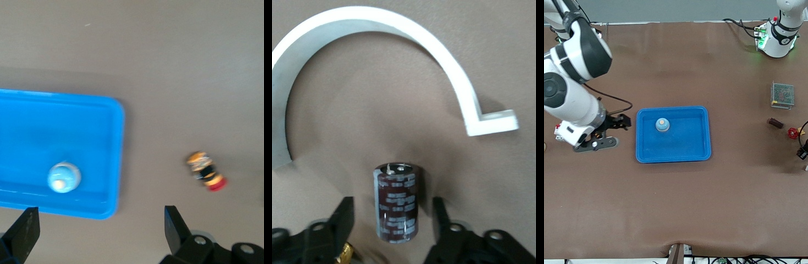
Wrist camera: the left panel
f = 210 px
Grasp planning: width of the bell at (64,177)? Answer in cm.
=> The real width of the bell at (64,177) is roughly 7.0 cm.
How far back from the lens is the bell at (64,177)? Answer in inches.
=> The bell at (64,177) sits 17.1 in from the camera.
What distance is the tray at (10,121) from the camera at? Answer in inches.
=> The estimated depth of the tray at (10,121) from the camera is 17.9 in.
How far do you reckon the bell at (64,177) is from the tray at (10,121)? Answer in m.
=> The vector from the bell at (64,177) to the tray at (10,121) has a length of 0.168 m.
